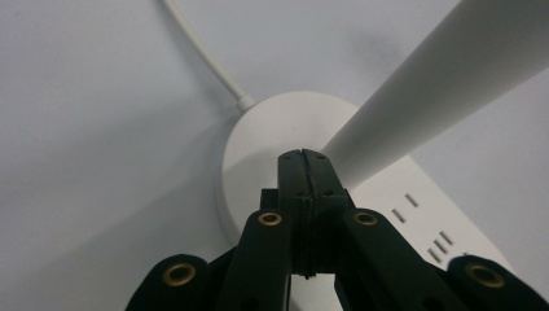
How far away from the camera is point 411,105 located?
0.07 meters

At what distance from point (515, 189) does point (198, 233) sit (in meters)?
0.23

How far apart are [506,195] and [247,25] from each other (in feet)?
0.74

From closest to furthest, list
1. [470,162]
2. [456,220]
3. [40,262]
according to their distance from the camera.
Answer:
[40,262] → [456,220] → [470,162]

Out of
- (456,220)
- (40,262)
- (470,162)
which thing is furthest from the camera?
(470,162)

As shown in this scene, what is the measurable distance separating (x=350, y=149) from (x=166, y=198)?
0.324ft

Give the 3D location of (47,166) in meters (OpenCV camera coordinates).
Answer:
(-0.109, 0.005, 0.133)

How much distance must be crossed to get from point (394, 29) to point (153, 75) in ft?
0.69

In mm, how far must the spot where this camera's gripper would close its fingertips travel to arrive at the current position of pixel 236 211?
30

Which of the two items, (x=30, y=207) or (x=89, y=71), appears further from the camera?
(x=89, y=71)

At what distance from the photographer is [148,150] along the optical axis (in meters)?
0.15

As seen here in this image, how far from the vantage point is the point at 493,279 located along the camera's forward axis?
5.4cm

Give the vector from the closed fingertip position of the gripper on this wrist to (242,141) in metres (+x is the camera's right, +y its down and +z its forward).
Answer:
(-0.024, -0.014, 0.018)

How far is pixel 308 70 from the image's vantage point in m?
0.20

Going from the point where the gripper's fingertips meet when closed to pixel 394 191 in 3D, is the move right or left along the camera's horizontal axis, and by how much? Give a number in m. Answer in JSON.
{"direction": "right", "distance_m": 0.050}

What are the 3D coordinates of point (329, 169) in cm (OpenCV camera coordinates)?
(1.7, 0.4, 8.8)

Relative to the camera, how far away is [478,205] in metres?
0.19

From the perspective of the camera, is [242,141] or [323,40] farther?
[323,40]

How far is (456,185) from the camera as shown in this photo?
0.637ft

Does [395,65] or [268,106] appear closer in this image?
[268,106]

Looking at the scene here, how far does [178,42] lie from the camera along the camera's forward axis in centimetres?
18.2

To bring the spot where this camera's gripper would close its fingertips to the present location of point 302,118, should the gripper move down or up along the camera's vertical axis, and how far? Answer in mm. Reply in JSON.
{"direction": "up", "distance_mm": 27}

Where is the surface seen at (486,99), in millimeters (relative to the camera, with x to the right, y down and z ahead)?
(48, -13, 63)

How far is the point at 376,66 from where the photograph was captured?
224 mm

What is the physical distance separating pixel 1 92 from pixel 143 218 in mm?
97

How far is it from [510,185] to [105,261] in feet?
0.87

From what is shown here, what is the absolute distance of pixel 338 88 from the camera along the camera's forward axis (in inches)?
7.99
